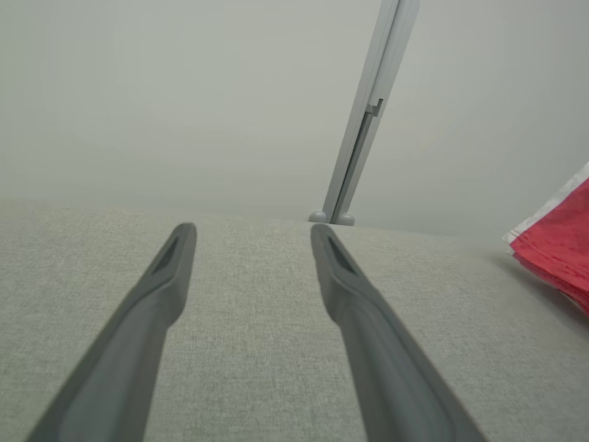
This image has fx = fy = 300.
The camera's distance to pixel 561,156 is greater than its distance to pixel 131,204 by 103 millimetres.
Looking through the camera, the grey post at 366,116 is about 642 millimetres away.
The distance between the camera and pixel 380,51 comes out to 569 millimetres.
